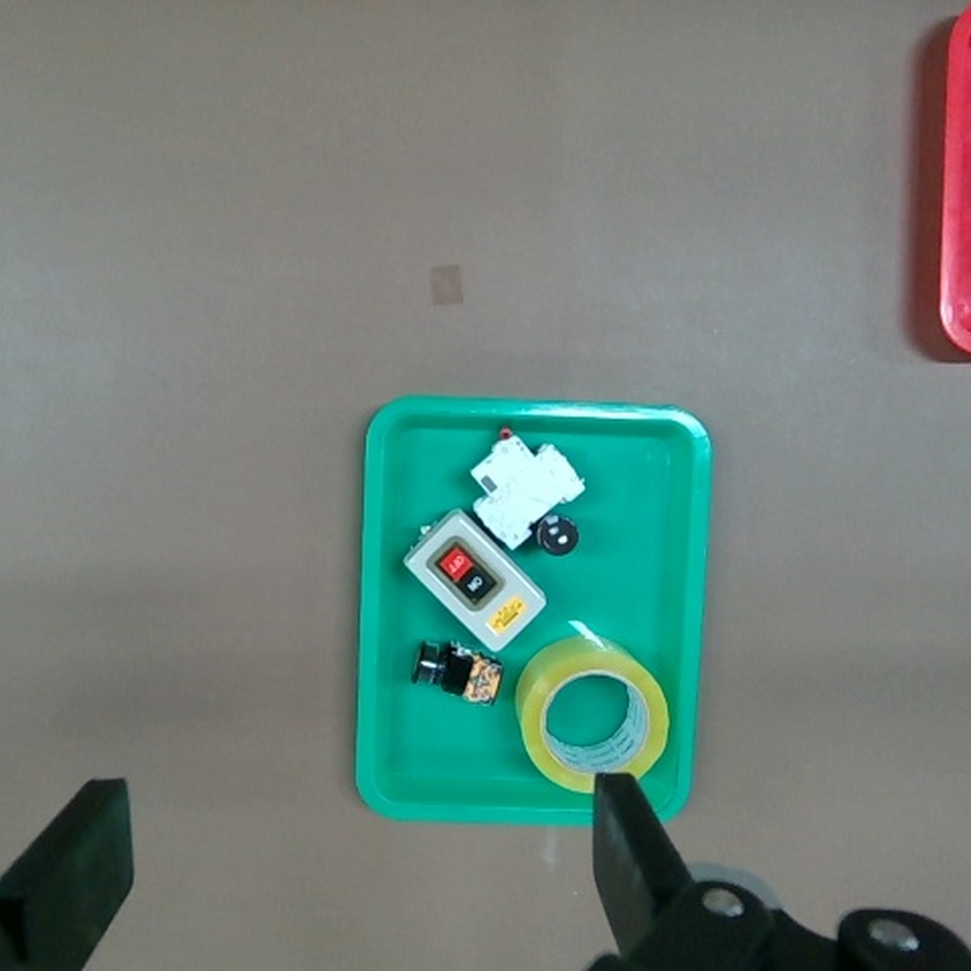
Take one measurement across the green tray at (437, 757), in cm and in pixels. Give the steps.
True size: about 26.0 cm
Edge pixels: (362, 606), (700, 618)
Size in pixels = sqrt((700 - 362)^2 + (618 - 606)^2) = 338 px
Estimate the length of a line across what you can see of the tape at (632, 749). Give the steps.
True size: about 10.8 cm
Edge pixels: (523, 732), (659, 689)
Size in pixels = sqrt((659 - 523)^2 + (732 - 689)^2) = 143 px
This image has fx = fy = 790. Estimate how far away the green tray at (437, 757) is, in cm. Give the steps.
Distance from the camera = focal length * true size / size in pixels = 790 * 26.0 / 338 = 60.8 cm
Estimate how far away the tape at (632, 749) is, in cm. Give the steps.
Distance from the camera = focal length * true size / size in pixels = 790 * 10.8 / 143 = 59.7 cm
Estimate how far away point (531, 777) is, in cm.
63.7
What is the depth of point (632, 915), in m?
0.120
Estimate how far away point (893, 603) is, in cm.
63.2
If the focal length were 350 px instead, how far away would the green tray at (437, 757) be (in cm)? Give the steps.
Distance from the camera = focal length * true size / size in pixels = 350 * 26.0 / 338 = 26.9 cm
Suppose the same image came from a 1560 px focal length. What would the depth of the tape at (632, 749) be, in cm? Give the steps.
Distance from the camera = focal length * true size / size in pixels = 1560 * 10.8 / 143 = 117.8 cm
